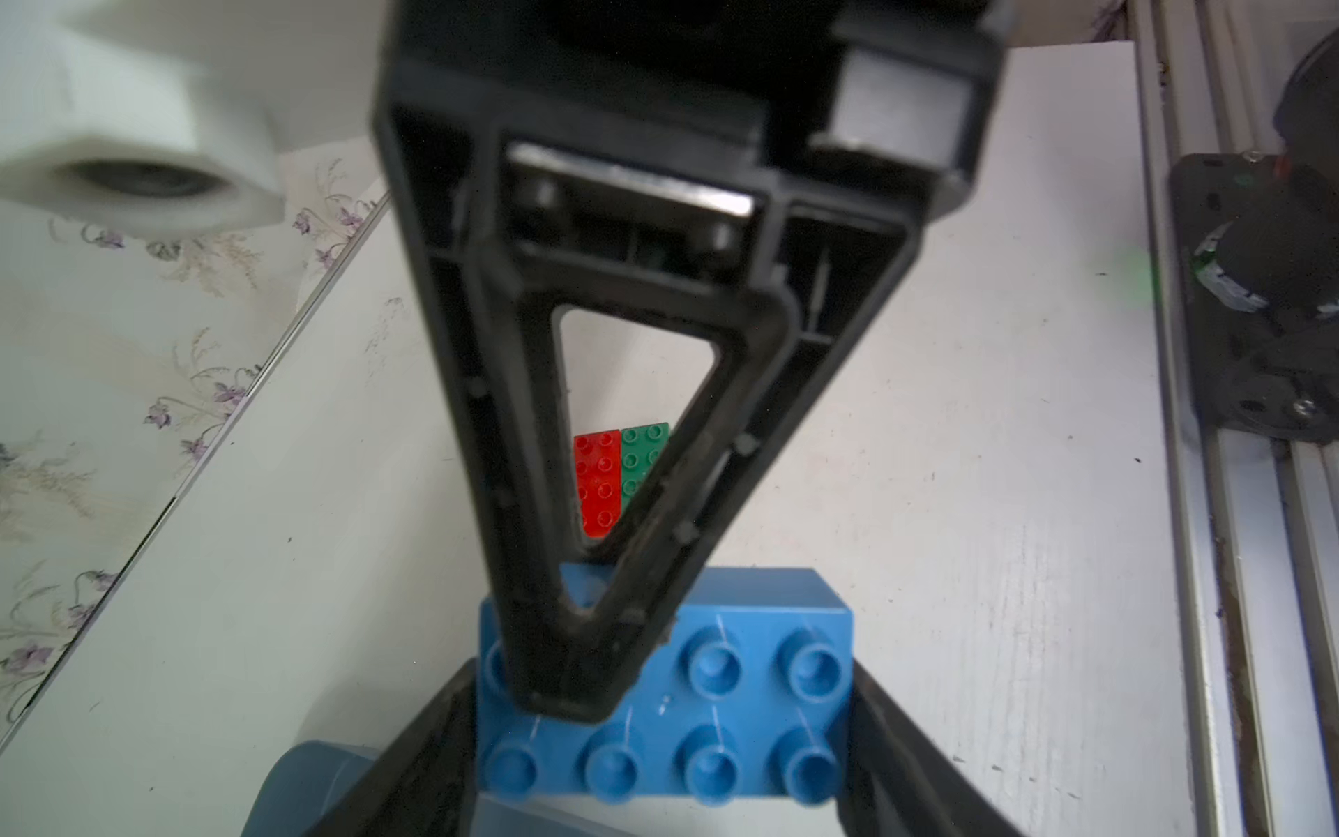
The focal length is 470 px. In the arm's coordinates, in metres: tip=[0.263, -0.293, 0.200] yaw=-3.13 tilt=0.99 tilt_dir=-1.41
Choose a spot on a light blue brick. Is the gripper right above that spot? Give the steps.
Light blue brick: pixel (727, 725)
Going straight down, the gripper lands at: (662, 678)
Error right in the picture ≈ 0.013 m
Error up in the picture ≈ -0.008 m
Picture right, in the arm's axes = (cos(yaw), sin(yaw)) = (cos(-3.13), sin(-3.13)) = (-1.000, -0.012)
Picture up, in the arm's axes = (-sin(yaw), cos(yaw)) = (0.012, -1.000)
Move = error right × picture right + error up × picture up = 0.013 × (-1.000, -0.012) + (-0.008) × (0.012, -1.000) = (-0.013, 0.008) m
Target = tip + move = (0.263, -0.293) + (-0.013, 0.008) = (0.250, -0.285) m
Length of the move = √((-0.013)² + 0.008²) = 0.015 m
Lined up (within 0.02 m)? 0.015 < 0.02, so yes
